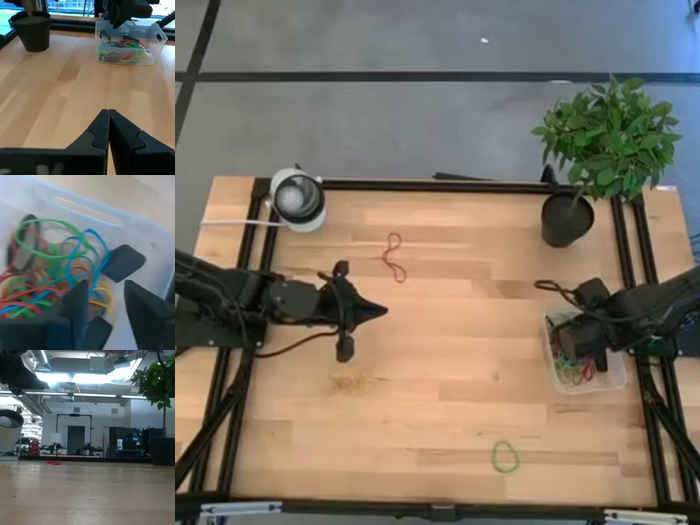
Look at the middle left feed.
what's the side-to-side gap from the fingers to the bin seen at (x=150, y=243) About 6.0 centimetres right.
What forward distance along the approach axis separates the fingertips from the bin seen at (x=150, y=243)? Something like 8.8 centimetres.
